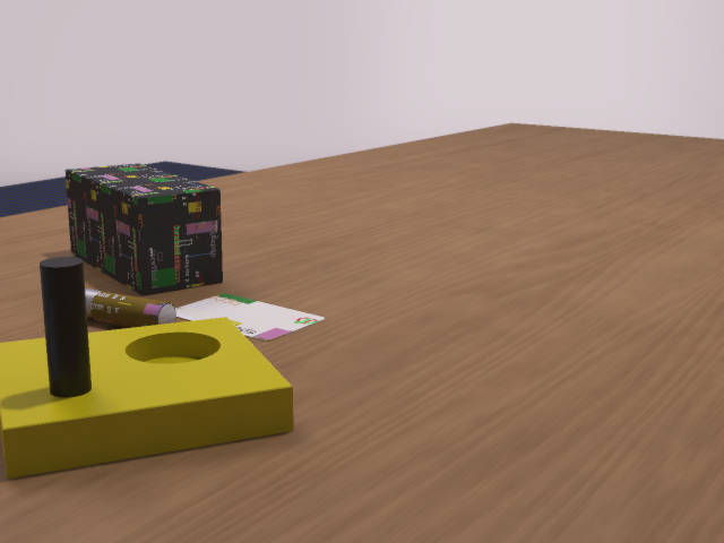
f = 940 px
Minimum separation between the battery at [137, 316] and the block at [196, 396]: 4.0 cm
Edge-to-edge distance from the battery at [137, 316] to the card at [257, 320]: 1.6 cm
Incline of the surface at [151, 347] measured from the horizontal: 90 deg
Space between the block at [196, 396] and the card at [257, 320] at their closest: 2.7 cm
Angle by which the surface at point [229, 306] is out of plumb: 90 deg
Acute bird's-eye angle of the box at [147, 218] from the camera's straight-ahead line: 36 deg
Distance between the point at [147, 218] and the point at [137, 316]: 8.9 cm
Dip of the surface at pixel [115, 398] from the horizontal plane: 0 deg
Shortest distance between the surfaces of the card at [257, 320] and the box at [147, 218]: 2.6 cm
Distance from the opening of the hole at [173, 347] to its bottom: 1.3 cm
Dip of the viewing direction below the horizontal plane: 15 deg
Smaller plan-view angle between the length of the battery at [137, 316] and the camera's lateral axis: 26 deg
